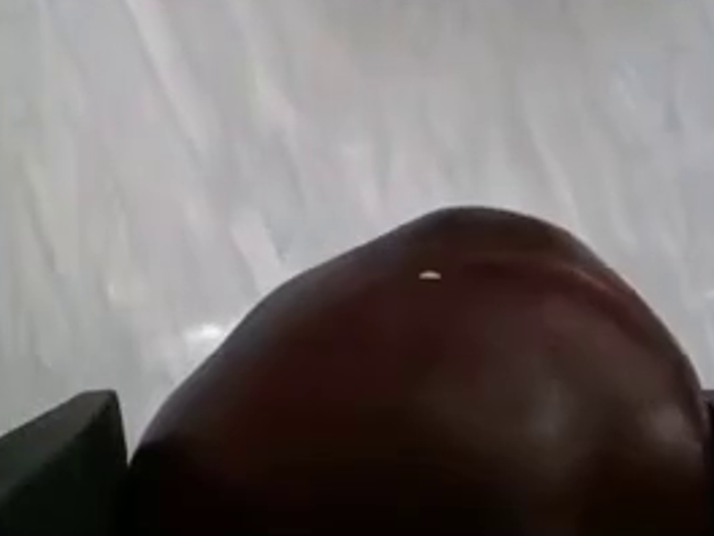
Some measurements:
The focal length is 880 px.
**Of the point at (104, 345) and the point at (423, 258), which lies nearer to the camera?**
the point at (423, 258)

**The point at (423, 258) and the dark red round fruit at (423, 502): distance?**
approx. 27 mm

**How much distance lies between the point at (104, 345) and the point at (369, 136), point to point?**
approx. 62 mm

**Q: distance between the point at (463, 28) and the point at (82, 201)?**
approx. 83 mm

